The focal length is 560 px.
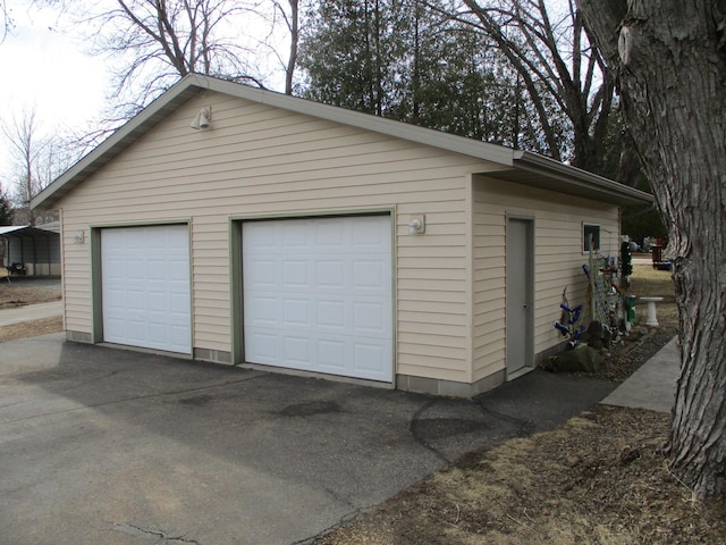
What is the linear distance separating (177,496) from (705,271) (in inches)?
145

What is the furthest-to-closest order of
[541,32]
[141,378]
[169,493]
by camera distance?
[541,32]
[141,378]
[169,493]

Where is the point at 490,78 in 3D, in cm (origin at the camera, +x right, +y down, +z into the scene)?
(405, -614, 1788)

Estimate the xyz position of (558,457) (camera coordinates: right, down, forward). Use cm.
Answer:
(153, 144, 441)

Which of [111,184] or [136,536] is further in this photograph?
[111,184]

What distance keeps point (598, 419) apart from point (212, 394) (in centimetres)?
422

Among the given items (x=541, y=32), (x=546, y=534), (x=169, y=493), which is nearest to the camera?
(x=546, y=534)

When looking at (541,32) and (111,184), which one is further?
(541,32)

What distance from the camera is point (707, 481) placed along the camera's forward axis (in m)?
3.36

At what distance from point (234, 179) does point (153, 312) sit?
113 inches

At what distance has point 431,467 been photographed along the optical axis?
4336 millimetres

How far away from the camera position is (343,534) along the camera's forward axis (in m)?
3.31

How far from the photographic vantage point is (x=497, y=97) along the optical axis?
718 inches

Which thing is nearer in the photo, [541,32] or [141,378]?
[141,378]

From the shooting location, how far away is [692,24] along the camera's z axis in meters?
3.29

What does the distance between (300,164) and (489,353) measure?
340cm

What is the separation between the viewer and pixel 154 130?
8.90 m

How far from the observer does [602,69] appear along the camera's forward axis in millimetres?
15578

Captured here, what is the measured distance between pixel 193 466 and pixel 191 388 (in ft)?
8.70

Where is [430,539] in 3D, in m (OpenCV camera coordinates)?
(0.39, 1.53, 3.23)

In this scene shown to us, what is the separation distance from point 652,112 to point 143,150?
7.80 meters

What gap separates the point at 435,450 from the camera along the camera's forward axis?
15.5ft

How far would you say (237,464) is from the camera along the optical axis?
14.5ft
